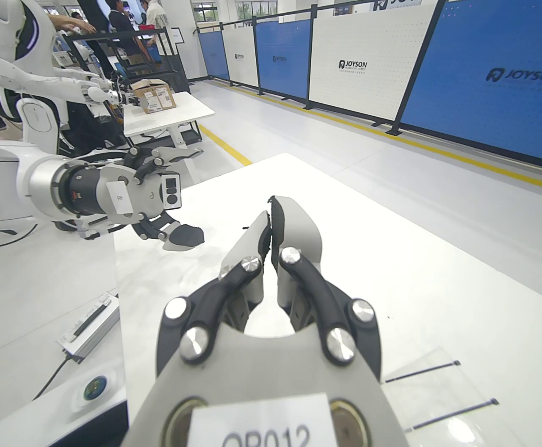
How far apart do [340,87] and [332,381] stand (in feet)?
9.477

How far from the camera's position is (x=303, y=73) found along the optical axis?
261.8cm

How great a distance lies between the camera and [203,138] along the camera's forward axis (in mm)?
2306

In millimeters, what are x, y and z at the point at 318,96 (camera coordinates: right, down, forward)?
(622, -1607, 2622)

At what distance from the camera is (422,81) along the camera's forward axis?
1725 mm

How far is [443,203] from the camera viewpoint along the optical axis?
131.1cm

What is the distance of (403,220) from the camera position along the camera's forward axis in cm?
43.8

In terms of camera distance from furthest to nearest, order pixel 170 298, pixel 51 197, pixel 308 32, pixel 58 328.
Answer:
pixel 308 32 → pixel 58 328 → pixel 170 298 → pixel 51 197

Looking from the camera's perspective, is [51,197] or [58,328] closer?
[51,197]

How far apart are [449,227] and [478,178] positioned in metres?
0.641

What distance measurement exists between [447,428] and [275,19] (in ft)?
12.491

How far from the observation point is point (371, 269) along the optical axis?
0.357 metres

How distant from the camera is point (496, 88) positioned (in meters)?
1.420

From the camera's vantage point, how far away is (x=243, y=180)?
1.928 ft

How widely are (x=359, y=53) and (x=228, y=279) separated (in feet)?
8.960

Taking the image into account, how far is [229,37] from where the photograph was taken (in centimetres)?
338.9

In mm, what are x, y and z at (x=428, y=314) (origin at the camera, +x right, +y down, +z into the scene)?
(242, 158, 296)

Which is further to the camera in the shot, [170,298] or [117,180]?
[170,298]

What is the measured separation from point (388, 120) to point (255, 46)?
2.449 meters

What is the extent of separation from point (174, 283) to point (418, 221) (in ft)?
4.694

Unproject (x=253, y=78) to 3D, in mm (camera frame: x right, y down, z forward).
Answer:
(-355, -2437, 3417)

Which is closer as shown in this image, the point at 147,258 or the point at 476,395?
the point at 476,395

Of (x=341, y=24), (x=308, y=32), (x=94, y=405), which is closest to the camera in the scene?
(x=94, y=405)
